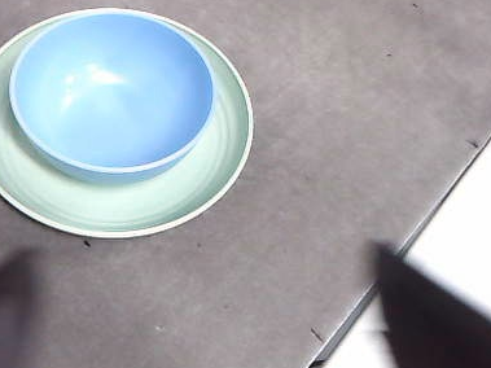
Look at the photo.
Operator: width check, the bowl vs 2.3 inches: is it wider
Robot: yes
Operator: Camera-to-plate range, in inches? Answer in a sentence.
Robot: I'd estimate 16.7 inches.
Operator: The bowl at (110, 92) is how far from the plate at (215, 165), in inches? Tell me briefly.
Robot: roughly 4.0 inches
